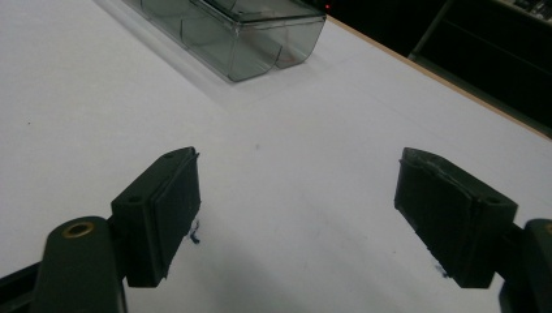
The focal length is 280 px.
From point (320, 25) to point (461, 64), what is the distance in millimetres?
1497

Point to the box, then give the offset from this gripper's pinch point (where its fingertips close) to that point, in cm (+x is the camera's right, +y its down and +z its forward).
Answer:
(240, 39), offset (-3.4, -8.9, 8.8)

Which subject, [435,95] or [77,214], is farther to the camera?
[435,95]

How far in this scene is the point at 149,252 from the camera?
6.5cm

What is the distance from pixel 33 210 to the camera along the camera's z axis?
11.8 centimetres

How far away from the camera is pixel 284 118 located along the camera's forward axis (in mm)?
219

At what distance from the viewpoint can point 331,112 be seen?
0.802 feet

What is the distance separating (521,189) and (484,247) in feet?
0.812

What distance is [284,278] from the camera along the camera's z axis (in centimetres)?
13.0

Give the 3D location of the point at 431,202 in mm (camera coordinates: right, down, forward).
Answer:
(45, 14, 82)

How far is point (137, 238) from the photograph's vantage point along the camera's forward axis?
64 millimetres

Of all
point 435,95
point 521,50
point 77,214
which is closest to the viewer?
point 77,214

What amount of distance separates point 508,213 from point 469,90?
1.703 metres

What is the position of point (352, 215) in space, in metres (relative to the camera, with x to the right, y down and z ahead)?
(0.046, 0.035, 0.169)

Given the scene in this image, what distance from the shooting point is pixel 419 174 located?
0.087 metres

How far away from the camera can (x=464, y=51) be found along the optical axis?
1.392 metres

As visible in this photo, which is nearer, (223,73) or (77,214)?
(77,214)

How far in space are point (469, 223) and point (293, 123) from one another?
15.9 centimetres
